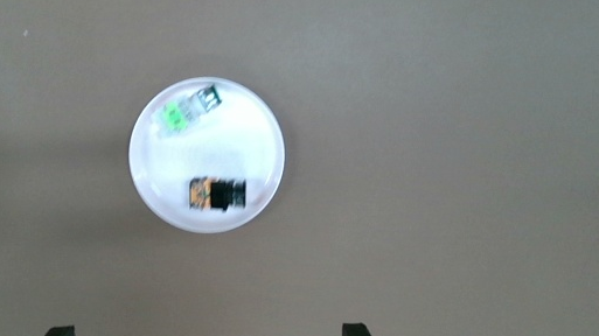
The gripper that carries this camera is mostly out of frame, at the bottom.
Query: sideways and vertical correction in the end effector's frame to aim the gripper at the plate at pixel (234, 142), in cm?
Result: right: 1 and up: 5
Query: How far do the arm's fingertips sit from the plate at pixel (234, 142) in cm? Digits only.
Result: 40
